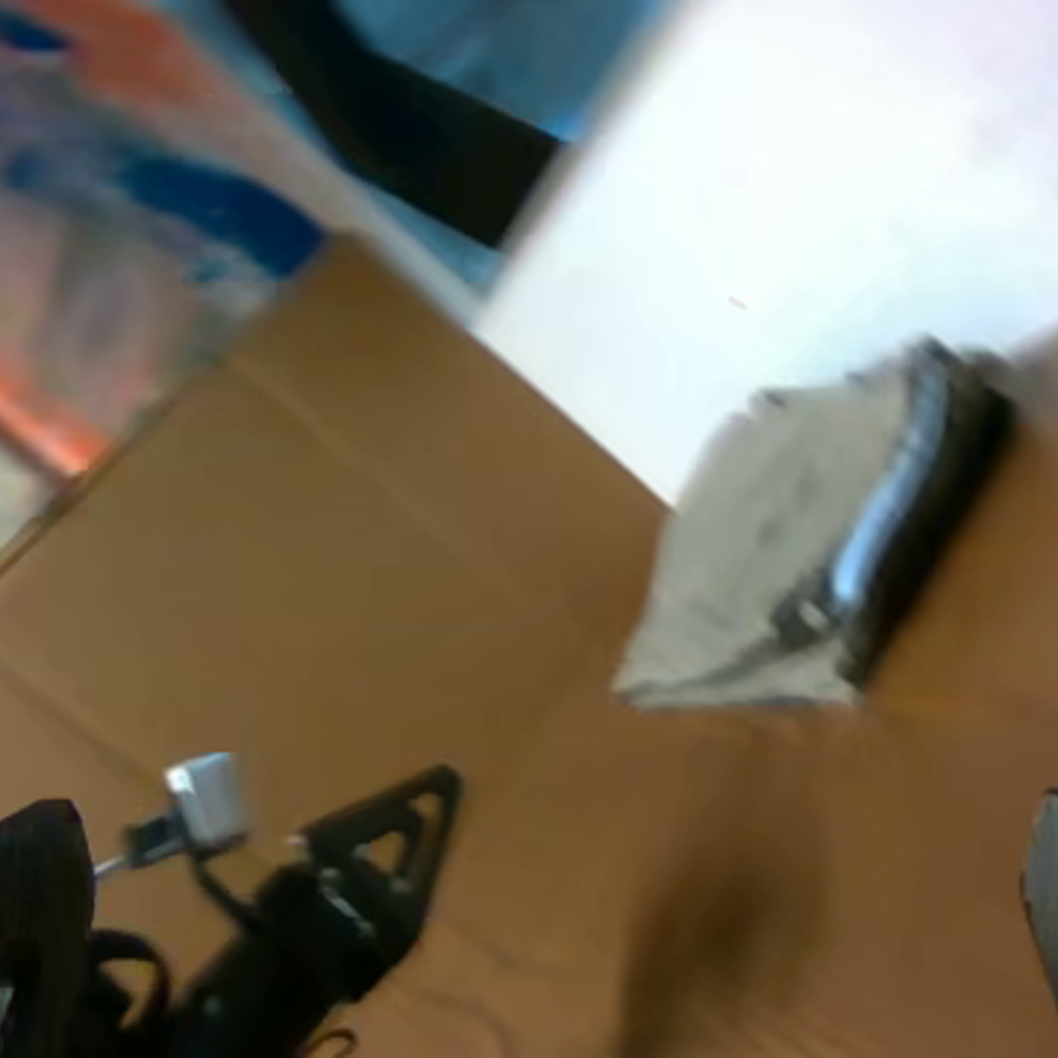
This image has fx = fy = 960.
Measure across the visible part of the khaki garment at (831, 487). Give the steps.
Real size ≈ 29.0 cm
Opposite edges: (705, 704), (917, 341)
Size in the image = √((917 − 705)² + (704 − 341)²) = 420 px
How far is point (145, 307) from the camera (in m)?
1.003
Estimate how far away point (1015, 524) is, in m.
0.533
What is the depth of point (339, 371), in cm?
107.0
